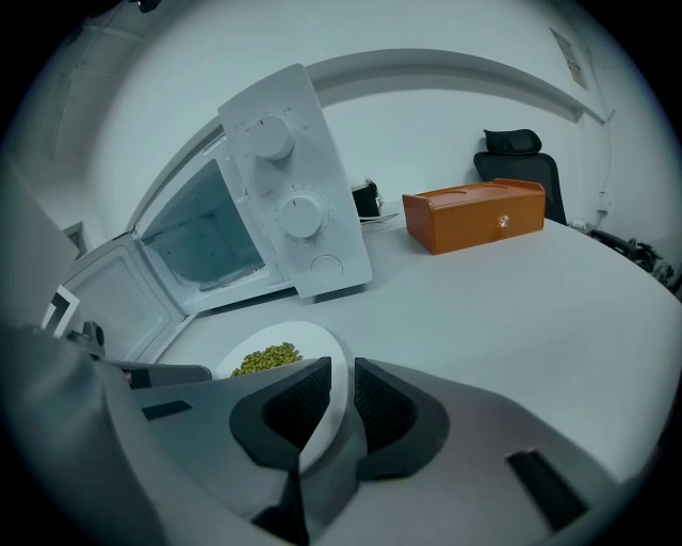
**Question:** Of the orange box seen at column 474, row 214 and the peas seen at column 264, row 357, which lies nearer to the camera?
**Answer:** The peas

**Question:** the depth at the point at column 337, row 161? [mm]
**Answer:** About 123 mm

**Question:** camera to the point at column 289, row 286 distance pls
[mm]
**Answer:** About 233 mm

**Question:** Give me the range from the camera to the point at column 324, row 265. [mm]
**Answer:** About 175 mm

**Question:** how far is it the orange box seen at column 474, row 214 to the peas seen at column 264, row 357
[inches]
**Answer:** About 12 in

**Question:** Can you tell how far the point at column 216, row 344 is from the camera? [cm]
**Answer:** About 19 cm

